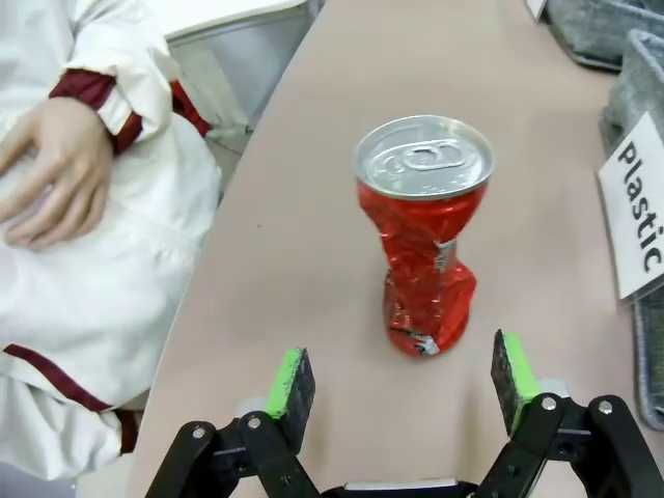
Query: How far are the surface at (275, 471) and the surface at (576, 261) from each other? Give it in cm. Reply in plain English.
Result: In the real scene, the surface at (275, 471) and the surface at (576, 261) are separated by 23.1 cm, point to point.
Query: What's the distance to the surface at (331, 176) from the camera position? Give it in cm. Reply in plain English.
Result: Seen from the camera, the surface at (331, 176) lies at a depth of 30.5 cm.
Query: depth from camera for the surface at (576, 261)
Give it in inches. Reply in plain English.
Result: In this image, the depth of the surface at (576, 261) is roughly 8.6 in.
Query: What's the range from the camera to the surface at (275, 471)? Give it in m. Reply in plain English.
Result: Relative to the camera, the surface at (275, 471) sits at a depth of 0.079 m.
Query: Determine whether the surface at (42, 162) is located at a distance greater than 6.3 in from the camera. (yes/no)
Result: Yes
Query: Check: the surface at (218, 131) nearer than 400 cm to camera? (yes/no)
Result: Yes
